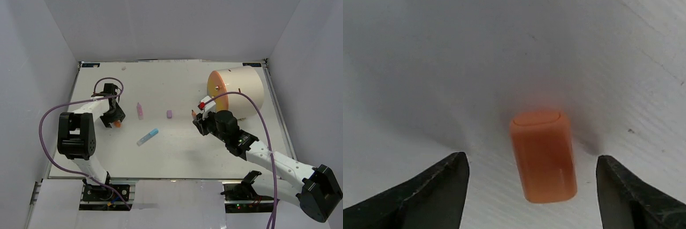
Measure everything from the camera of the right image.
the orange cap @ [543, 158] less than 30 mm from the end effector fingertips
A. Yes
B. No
A.

